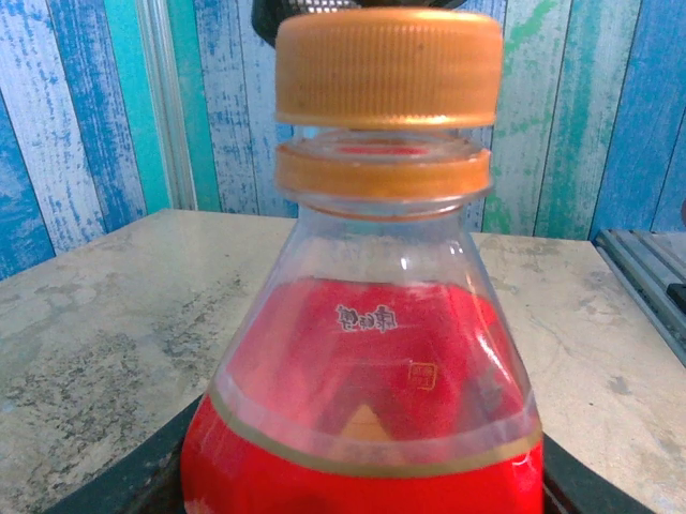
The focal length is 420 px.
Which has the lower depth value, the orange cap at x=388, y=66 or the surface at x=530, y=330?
the orange cap at x=388, y=66

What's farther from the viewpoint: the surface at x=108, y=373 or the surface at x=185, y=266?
the surface at x=185, y=266

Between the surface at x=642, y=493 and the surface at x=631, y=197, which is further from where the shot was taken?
the surface at x=631, y=197

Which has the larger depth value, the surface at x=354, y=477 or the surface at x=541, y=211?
the surface at x=541, y=211

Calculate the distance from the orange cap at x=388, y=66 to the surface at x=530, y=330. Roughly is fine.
~389 millimeters

